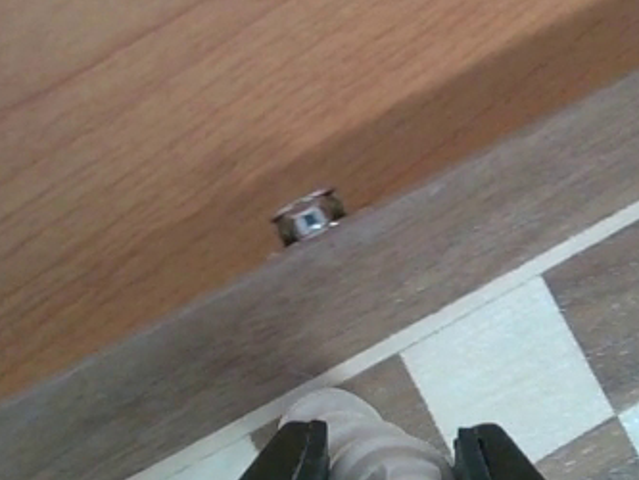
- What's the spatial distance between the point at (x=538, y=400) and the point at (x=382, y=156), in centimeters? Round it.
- ~6 centimeters
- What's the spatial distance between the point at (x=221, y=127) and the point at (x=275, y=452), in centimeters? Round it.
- ~10 centimeters
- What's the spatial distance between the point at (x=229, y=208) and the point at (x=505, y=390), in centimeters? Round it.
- ~7 centimeters
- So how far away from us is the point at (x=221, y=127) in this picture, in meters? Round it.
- ~0.17 meters
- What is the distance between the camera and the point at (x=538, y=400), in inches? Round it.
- ~5 inches
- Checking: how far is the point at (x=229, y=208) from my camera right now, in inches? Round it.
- ~7 inches
